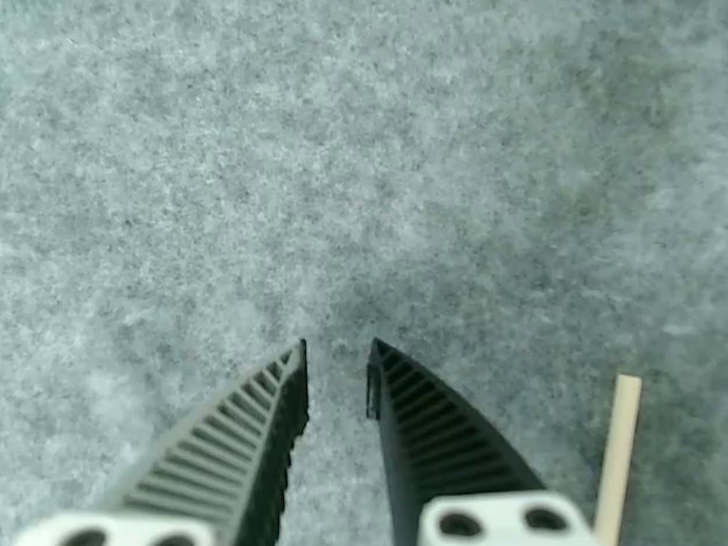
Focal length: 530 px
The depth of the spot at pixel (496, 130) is 5.5 inches.
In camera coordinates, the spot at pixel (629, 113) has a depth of 5.4 inches.
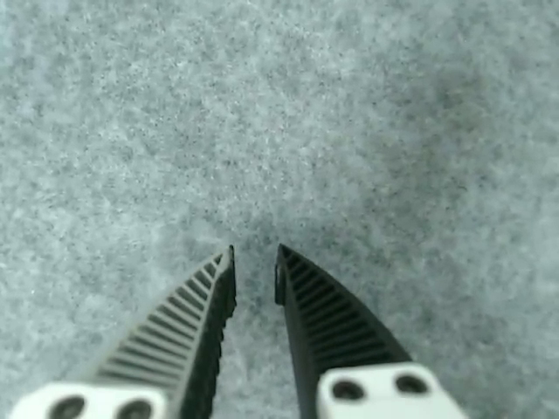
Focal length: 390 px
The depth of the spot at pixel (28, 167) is 5.4 inches.
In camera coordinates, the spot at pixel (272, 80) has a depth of 5.4 inches.
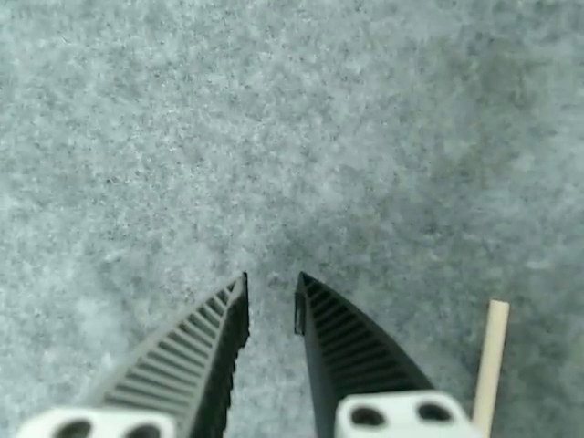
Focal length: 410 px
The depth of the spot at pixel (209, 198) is 5.9 inches.
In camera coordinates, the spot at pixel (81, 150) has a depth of 6.1 inches.
